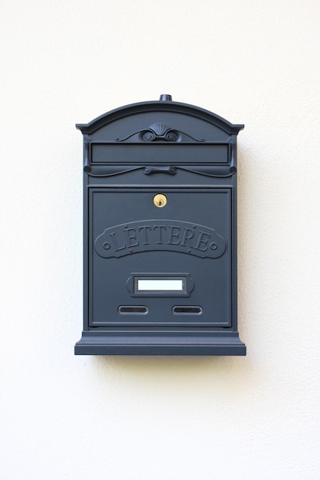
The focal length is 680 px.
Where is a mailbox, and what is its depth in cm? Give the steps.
Pixel: (160, 231)
Endpoints: (160, 97), (160, 353)
Apparent span = 353 - 97 = 256 px
Physical span ~ 43.2 cm
Depth = focal length * physical span / apparent span = 680 * 43.2 / 256 = 114.8 cm
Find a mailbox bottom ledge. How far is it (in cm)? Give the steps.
Pixel: (160, 346)
Endpoints: (76, 346), (245, 346)
Apparent span = 245 - 76 = 169 px
Physical span ~ 28.0 cm
Depth = focal length * physical span / apparent span = 680 * 28.0 / 169 = 112.7 cm
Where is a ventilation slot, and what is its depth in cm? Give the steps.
Pixel: (186, 310)
Endpoints: (172, 310), (202, 310)
Apparent span = 202 - 172 = 30 px
Physical span ~ 5.1 cm
Depth = focal length * physical span / apparent span = 680 * 5.1 / 30 = 115.6 cm
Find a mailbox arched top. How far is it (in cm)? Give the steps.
Pixel: (159, 108)
Endpoints: (76, 125), (243, 125)
Apparent span = 243 - 76 = 167 px
Physical span ~ 28.3 cm
Depth = focal length * physical span / apparent span = 680 * 28.3 / 167 = 115.2 cm
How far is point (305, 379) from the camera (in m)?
1.21
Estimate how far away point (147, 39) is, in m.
1.22
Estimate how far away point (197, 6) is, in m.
1.22
